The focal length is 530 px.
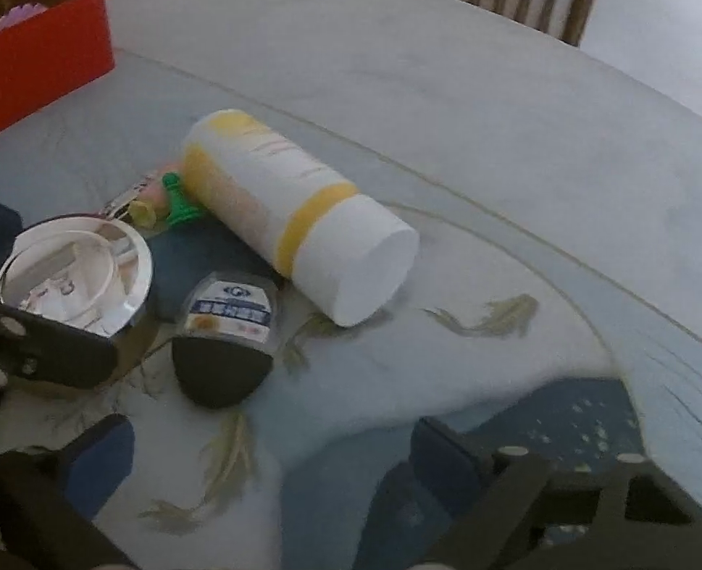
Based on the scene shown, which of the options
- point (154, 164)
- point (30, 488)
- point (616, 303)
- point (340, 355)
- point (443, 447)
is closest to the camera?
point (30, 488)

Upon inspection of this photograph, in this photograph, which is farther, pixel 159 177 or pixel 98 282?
pixel 159 177

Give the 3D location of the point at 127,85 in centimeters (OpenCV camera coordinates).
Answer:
(-14.7, -13.7, 32.4)

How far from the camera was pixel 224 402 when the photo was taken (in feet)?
0.566

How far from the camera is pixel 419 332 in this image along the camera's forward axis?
21.2cm

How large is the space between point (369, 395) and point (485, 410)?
4.4 cm

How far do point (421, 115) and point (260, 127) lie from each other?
138 mm

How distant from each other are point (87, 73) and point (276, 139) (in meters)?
0.202

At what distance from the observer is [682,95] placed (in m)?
0.912

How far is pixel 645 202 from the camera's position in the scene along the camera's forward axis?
296 millimetres

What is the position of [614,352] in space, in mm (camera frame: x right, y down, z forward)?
(117, 28, 217)

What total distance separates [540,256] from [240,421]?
16.1cm

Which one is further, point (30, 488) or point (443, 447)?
point (443, 447)

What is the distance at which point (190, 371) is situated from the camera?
176mm

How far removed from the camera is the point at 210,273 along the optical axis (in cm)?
21.9

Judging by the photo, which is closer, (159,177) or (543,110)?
(159,177)

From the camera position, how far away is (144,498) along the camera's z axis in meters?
0.153

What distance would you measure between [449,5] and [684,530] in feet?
1.713

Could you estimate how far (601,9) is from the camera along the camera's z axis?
91.3 centimetres

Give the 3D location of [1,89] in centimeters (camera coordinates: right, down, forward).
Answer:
(-21.1, -12.5, 26.6)

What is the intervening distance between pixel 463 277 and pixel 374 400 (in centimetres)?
7.5

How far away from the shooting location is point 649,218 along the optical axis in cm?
28.7

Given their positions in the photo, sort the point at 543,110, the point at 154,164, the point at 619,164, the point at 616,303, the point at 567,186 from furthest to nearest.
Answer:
the point at 543,110 → the point at 619,164 → the point at 567,186 → the point at 154,164 → the point at 616,303
